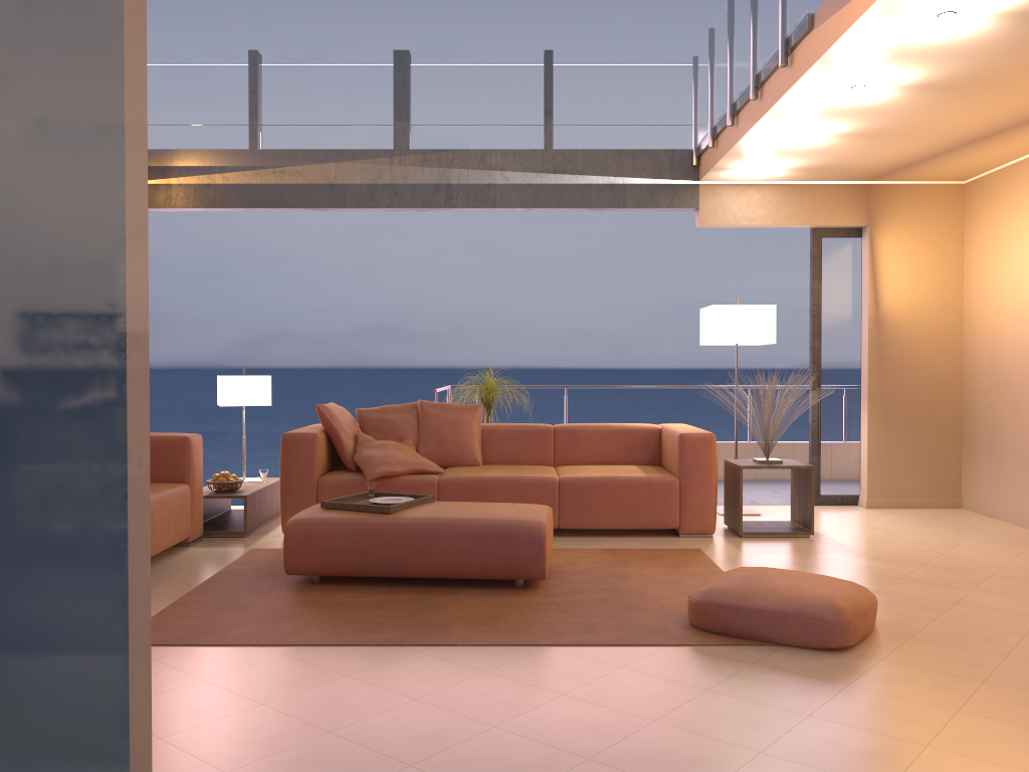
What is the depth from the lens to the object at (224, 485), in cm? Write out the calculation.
Opposite edges: (206, 484), (242, 484)
Real span parallel to the image plane ≈ 23.5 cm
Span in pixels = 242 − 206 = 36 px
Focal length ≈ 890 px
Depth = focal length × real span / span in pixels = 890 × 23.5 / 36 = 581.0 cm
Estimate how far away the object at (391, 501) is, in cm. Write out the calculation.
Opposite edges: (368, 500), (413, 500)
Real span parallel to the image plane ≈ 23.9 cm
Span in pixels = 413 − 368 = 45 px
Depth = focal length × real span / span in pixels = 890 × 23.9 / 45 = 472.7 cm
